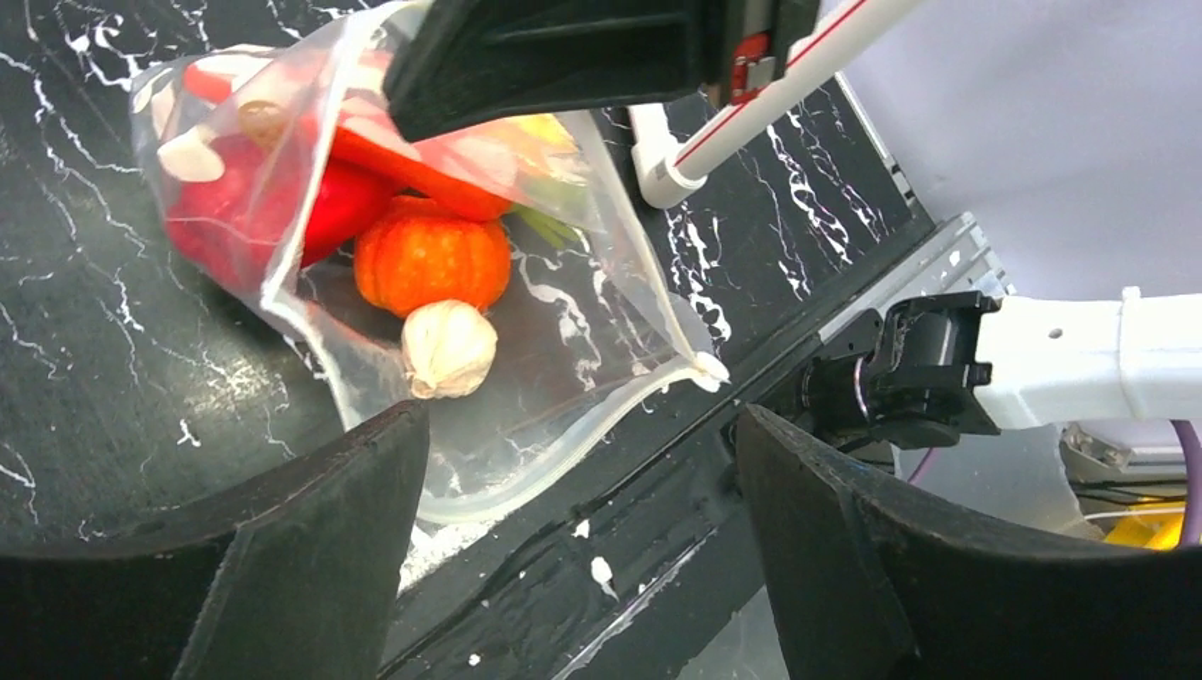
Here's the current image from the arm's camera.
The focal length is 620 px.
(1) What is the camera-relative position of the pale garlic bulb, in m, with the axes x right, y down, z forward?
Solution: [-0.063, 0.001, 0.279]
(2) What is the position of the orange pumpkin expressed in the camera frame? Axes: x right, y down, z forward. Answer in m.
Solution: [-0.075, -0.042, 0.294]
